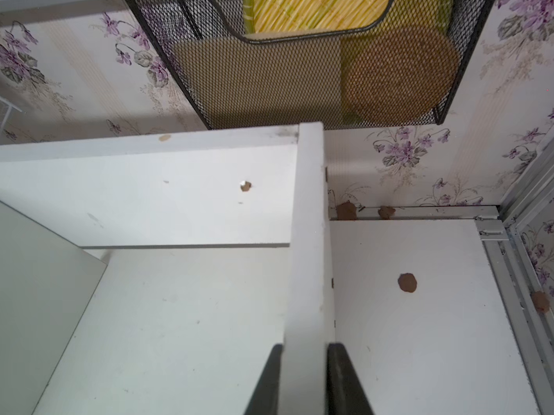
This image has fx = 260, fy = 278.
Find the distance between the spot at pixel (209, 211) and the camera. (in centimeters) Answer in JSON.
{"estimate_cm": 15.5}

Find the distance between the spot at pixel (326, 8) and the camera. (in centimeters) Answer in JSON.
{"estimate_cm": 23.1}

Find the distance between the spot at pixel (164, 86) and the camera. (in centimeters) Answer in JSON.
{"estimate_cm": 39.8}

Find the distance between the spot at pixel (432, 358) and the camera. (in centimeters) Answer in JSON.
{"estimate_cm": 35.0}

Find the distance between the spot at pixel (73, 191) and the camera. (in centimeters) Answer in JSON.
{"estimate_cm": 15.6}

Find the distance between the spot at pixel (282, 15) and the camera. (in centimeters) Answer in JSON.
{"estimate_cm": 23.9}

